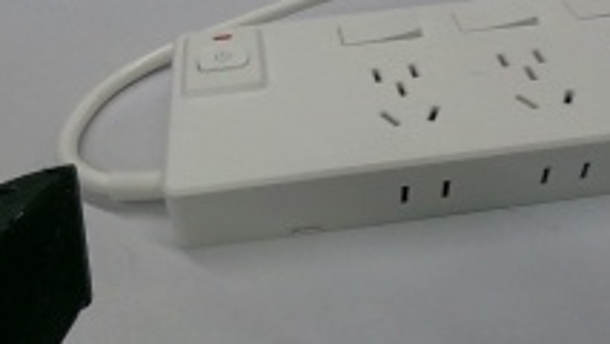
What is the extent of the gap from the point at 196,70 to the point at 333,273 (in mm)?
86

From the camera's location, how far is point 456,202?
0.192 meters

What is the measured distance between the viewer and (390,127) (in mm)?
191

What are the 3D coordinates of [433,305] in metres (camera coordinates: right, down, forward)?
(0.036, 0.037, 0.174)

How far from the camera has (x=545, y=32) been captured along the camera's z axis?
0.221m

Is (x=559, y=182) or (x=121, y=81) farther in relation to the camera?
(x=121, y=81)

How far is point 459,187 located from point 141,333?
10.1cm

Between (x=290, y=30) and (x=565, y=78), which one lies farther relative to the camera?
(x=290, y=30)

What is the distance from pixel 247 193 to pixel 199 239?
2.3cm

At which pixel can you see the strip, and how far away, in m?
[511,110], 0.193 m

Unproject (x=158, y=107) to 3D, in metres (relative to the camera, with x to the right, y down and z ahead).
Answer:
(-0.057, -0.025, 0.243)

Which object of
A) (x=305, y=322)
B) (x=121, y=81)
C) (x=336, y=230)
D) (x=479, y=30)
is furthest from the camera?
(x=121, y=81)

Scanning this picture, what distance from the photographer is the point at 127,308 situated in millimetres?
179

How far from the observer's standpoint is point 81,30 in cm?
29.1

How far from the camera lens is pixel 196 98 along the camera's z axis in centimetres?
20.7

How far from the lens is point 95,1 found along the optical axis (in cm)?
31.1

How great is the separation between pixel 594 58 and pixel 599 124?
0.034m

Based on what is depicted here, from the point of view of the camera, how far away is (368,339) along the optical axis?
167mm
